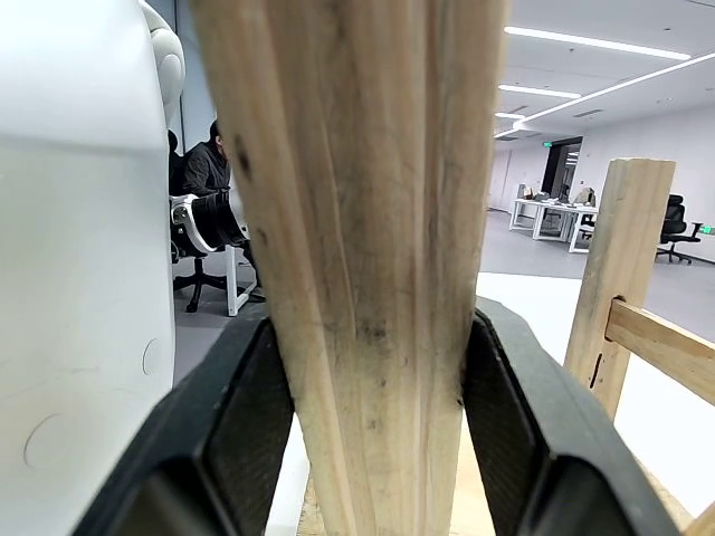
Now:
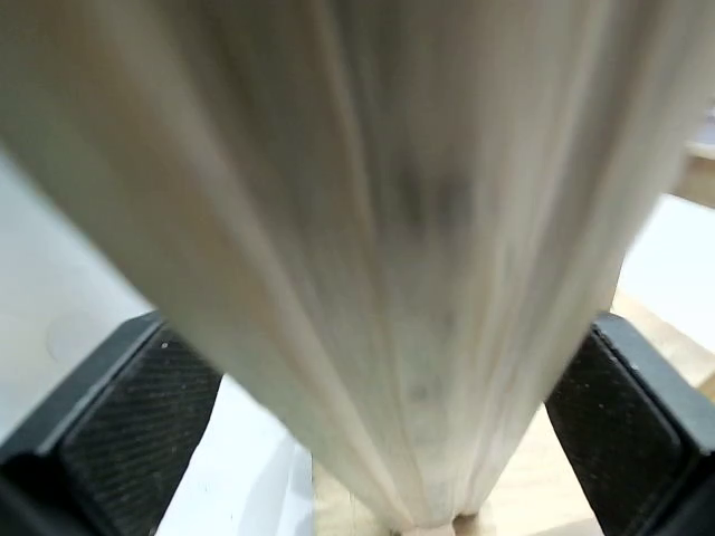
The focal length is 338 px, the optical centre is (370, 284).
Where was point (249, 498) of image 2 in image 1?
out of view
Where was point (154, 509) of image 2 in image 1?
on the gripper
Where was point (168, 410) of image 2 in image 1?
on the gripper
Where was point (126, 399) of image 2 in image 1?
on the gripper
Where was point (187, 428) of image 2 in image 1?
on the gripper
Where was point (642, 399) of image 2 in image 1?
on the gripper
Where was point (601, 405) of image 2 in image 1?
on the gripper
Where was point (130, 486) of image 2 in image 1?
on the gripper
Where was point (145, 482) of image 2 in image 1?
on the gripper
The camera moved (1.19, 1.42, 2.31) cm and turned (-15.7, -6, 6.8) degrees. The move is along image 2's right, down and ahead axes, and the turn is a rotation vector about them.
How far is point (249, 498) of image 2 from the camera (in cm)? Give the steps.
Match in image 1: out of view, so can't triangulate
Depth ≈ 17.4 cm
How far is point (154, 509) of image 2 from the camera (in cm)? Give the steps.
Match in image 1: it moves with the camera, so can't triangulate
Depth ≈ 6.6 cm
